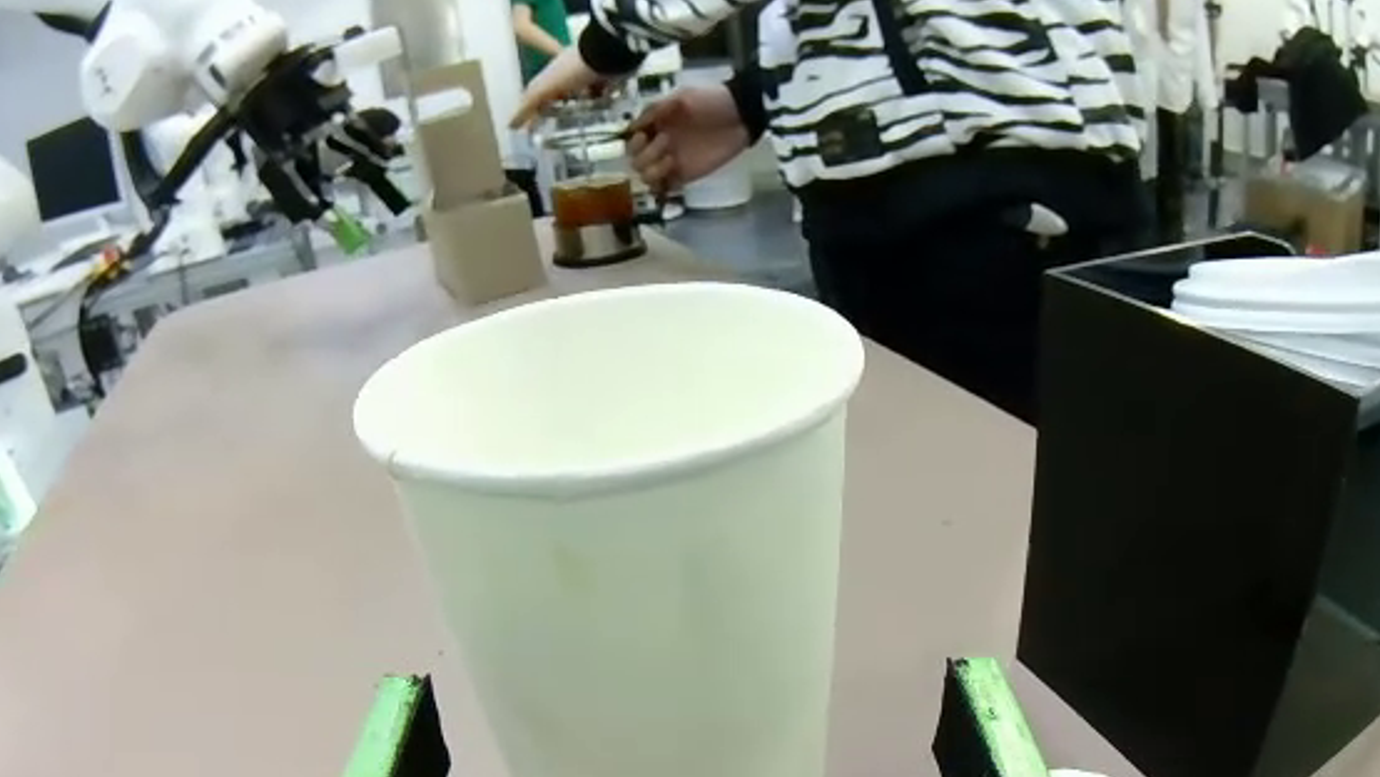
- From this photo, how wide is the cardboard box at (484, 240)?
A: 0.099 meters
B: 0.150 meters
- A
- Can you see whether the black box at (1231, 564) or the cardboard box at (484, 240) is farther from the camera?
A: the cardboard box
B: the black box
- A
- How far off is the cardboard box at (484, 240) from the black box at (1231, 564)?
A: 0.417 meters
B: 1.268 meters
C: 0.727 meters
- C
